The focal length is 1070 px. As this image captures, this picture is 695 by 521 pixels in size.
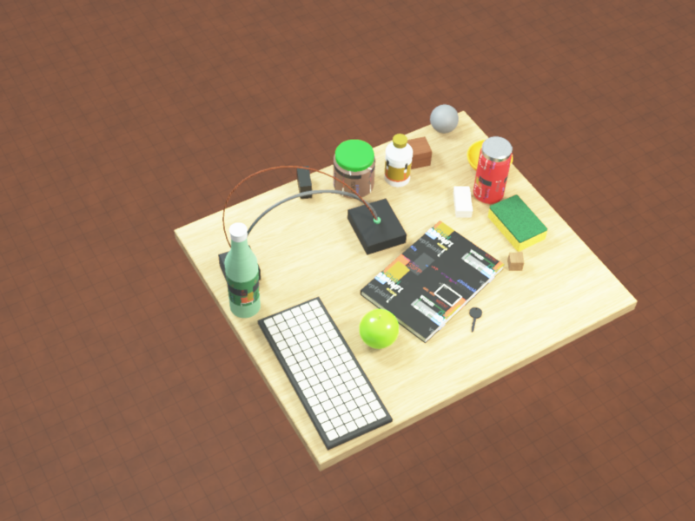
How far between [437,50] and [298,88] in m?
0.549

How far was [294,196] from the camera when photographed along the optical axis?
2.003 meters

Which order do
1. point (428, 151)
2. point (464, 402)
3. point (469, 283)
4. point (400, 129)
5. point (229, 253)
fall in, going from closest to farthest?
point (229, 253), point (469, 283), point (428, 151), point (464, 402), point (400, 129)

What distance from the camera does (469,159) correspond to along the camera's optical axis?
7.497 ft

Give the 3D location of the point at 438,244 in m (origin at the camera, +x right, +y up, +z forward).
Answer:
(0.182, 0.032, 2.143)

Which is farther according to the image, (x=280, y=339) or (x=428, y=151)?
(x=428, y=151)

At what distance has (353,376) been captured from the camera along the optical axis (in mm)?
1947

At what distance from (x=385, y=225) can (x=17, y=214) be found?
169.4cm

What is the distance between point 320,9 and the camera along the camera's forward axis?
4.066m

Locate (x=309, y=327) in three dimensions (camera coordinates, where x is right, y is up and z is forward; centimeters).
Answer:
(-7.1, -12.7, 201.1)

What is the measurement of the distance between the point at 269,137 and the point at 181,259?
587 millimetres

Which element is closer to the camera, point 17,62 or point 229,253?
point 229,253

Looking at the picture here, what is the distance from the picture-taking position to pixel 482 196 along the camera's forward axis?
221.4 centimetres

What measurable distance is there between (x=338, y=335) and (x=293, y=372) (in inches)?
4.61

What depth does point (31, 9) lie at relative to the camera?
4.026 m

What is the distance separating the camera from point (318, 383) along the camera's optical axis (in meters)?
1.939

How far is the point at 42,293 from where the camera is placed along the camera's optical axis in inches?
126.85
